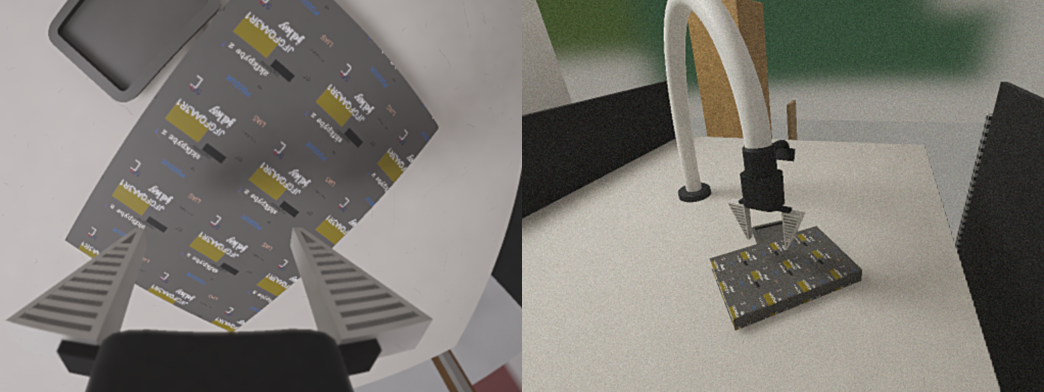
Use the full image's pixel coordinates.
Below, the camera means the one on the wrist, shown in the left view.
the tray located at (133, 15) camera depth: 14 centimeters
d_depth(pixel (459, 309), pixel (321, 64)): 19 centimeters
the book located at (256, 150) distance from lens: 17 centimeters
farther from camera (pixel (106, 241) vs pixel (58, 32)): pixel (106, 241)
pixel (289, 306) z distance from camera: 27 centimeters
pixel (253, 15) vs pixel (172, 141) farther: pixel (172, 141)
